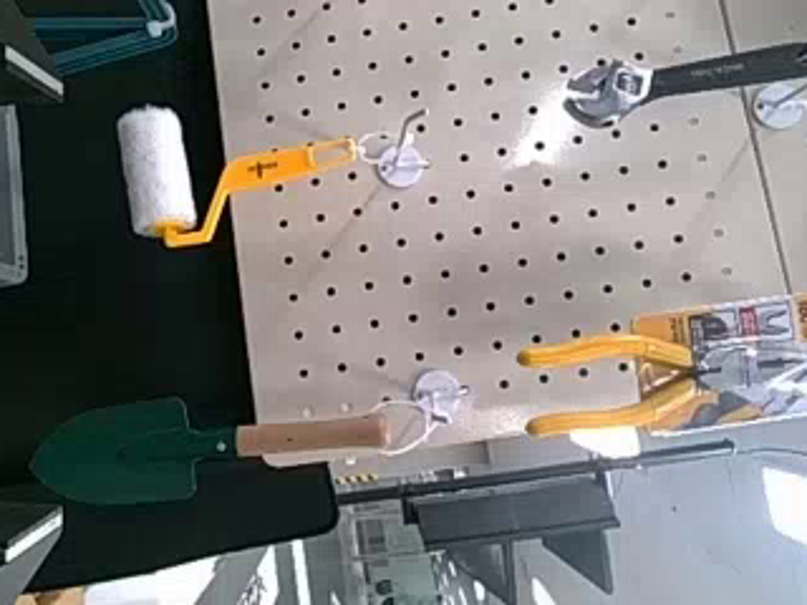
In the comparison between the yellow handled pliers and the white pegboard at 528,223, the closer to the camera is the yellow handled pliers.
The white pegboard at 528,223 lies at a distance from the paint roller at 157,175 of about 11 inches.
